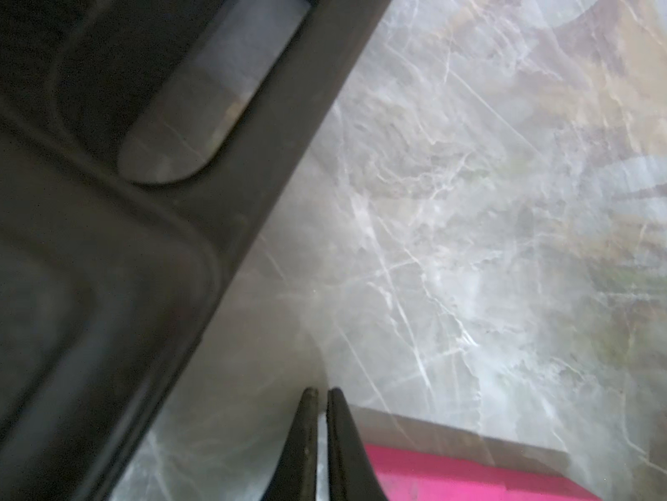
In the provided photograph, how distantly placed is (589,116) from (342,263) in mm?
174

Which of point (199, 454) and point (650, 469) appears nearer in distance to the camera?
point (199, 454)

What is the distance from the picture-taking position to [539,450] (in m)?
0.14

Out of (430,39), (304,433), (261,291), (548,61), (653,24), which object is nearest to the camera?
(304,433)

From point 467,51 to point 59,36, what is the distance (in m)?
0.15

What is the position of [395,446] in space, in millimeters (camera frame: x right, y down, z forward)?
(24, 70, 110)

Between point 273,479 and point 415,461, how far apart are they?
66 mm

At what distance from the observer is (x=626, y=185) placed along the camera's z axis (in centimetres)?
17.7

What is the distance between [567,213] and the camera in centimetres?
15.5

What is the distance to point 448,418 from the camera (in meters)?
0.12

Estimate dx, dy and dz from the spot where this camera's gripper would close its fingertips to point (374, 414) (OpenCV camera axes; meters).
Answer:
(0.019, 0.008, 0.011)

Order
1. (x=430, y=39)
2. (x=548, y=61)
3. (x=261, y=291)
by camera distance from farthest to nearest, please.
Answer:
(x=548, y=61)
(x=430, y=39)
(x=261, y=291)

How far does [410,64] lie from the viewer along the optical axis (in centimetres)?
12.3

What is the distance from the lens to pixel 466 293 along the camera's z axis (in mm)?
127

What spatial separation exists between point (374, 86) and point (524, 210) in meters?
0.09

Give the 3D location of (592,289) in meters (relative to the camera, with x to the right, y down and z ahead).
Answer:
(0.140, 0.020, 0.159)

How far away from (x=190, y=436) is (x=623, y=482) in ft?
0.72

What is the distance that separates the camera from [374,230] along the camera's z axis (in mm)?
112

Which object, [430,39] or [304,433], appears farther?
[430,39]

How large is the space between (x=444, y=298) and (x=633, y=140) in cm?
17.4

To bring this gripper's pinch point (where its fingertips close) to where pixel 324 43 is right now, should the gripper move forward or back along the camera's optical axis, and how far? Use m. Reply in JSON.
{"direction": "back", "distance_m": 0.035}

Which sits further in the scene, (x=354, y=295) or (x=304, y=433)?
(x=354, y=295)

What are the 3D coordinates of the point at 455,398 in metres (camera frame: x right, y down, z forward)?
(0.051, 0.058, 0.121)

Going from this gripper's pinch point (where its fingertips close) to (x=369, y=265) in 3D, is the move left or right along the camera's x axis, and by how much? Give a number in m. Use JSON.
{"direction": "right", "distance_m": 0.018}

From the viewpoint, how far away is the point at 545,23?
6.26 inches

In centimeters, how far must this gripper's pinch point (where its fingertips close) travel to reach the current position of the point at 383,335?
3.4

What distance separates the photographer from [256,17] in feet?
0.33
